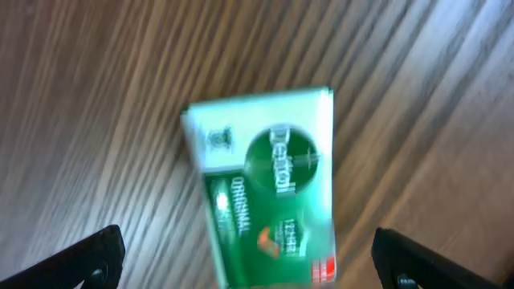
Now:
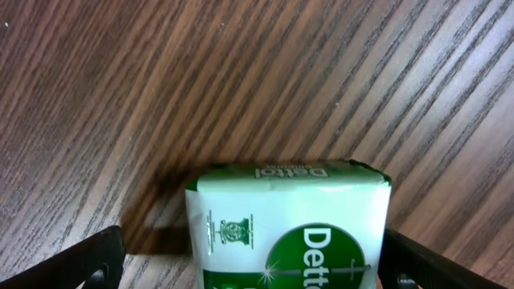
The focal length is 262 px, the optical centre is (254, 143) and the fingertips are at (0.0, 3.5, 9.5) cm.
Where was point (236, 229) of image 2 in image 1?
[220, 135]
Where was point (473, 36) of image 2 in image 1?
out of view
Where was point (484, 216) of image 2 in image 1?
[426, 121]
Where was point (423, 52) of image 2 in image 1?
out of view
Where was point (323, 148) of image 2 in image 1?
[287, 79]
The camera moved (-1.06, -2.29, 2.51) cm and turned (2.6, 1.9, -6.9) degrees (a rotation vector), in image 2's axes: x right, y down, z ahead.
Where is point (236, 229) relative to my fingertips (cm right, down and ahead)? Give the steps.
Match in image 1: (220, 135)
Lens distortion: small
Without the rotation = (220, 135) rotated by (-2.6, -1.9, 6.9) degrees = (212, 142)
Parallax in y = 142 − 229 = -87 px
Pixels from centre = 142 − 143 = -1 px
Depth = (focal length × move down − pixels from centre × move ahead) ÷ parallax = (262 × (-2.29) − (-1) × 2.51) ÷ (-87) = (-599.98 − (-2.51)) ÷ (-87) = -597.47 ÷ (-87) = 6.9 cm
Right of the camera = (x − centre x) × depth ÷ focal length = (236 − 254) × 6.9 ÷ 262 = -0.5 cm
Down from the camera = (y − centre y) × depth ÷ focal length = (229 − 143) × 6.9 ÷ 262 = 2.3 cm
From the fingertips = (right, down, depth) − fingertips = (-0.5, 2.3, 6.9) − (0.0, 3.5, 9.5) = (-0.5, -1.2, -2.6) cm
Between the fingers? no
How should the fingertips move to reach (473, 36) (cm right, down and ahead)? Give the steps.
Match in image 1: out of view, so can't triangulate
Estimated depth ≈ 8.5 cm
Right of the camera = (x − centre x) × depth ÷ focal length = (473 − 254) × 8.5 ÷ 262 = 7.1 cm
Down from the camera = (y − centre y) × depth ÷ focal length = (36 − 143) × 8.5 ÷ 262 = -3.5 cm
From the fingertips = (right, down, depth) − fingertips = (7.1, -3.5, 8.5) − (0.0, 3.5, 9.5) = (7.1, -7.0, -1.0) cm
Between the fingers? no
